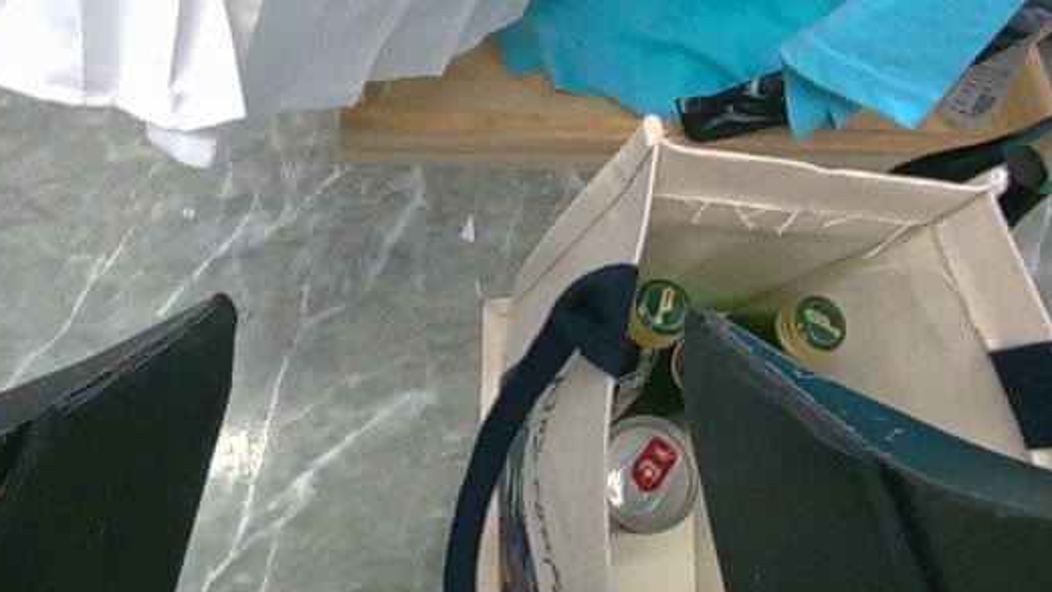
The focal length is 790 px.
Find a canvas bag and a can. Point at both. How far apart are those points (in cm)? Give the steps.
Canvas bag: at (915, 257), depth: about 32.6 cm
Can: at (655, 483), depth: about 35.7 cm
Offset across the image: about 14.5 cm
Depth offset = 35.7 - 32.6 = 3.1 cm
Straight-line distance = sqrt(offset across the image^2 + depth offset^2) = sqrt(14.5^2 + 3.1^2) = 14.8 cm
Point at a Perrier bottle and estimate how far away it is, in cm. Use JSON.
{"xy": [659, 318], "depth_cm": 32.7}
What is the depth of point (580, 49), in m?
0.565
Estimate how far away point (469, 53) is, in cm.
57.2
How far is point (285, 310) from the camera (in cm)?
48.2
